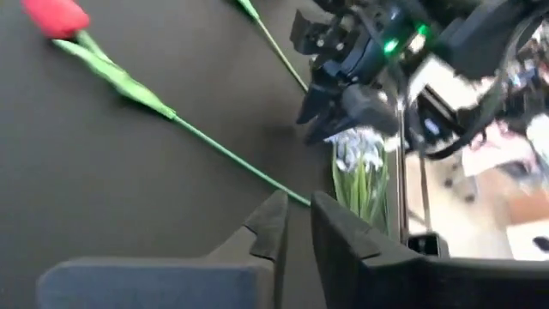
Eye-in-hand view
How much more forward travel do the fingers need to be level with the red tulip in centimeters? Leave out the unit. 14.7
Is the gripper currently to the right of the red tulip, so that it must move left? True or false? True.
What is the up/down distance the TCP must travel in the tool frame to align with the red tulip in centimeters? 8.5 up
